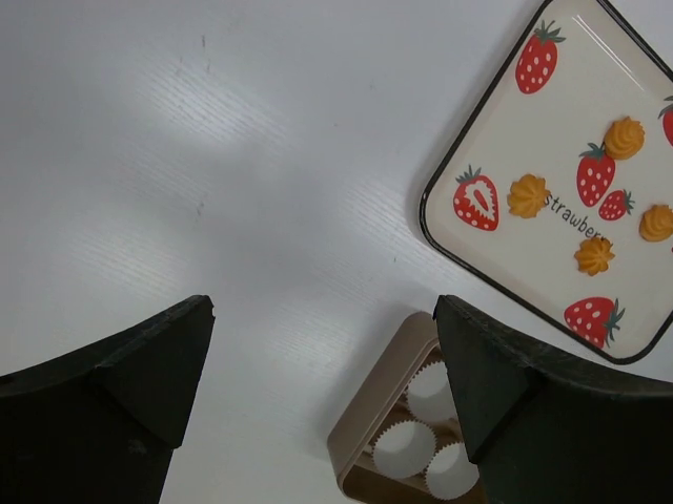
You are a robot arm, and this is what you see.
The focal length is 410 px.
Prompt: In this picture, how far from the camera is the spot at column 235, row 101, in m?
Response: 0.329

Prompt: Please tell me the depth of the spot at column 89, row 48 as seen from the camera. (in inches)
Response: 11.8

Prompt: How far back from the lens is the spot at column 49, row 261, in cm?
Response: 32.7

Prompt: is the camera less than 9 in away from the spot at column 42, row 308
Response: Nope

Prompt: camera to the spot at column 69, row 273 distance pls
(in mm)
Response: 332

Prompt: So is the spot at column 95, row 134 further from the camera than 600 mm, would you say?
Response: Nope

